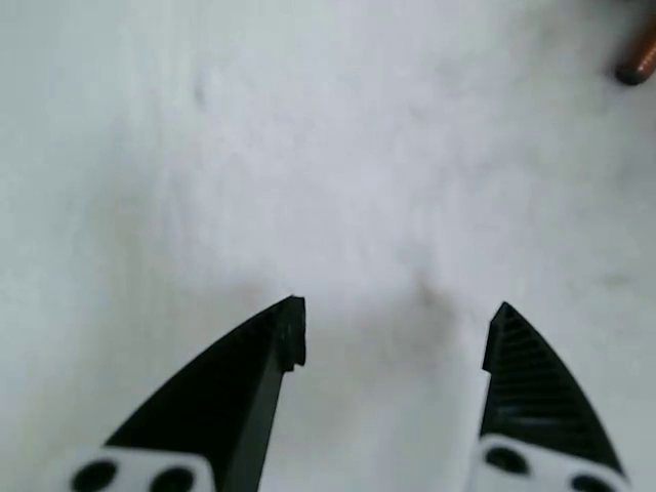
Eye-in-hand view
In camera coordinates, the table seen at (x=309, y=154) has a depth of 6 inches.
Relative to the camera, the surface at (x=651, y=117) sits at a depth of 6 inches.
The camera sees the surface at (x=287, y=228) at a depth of 6 inches.
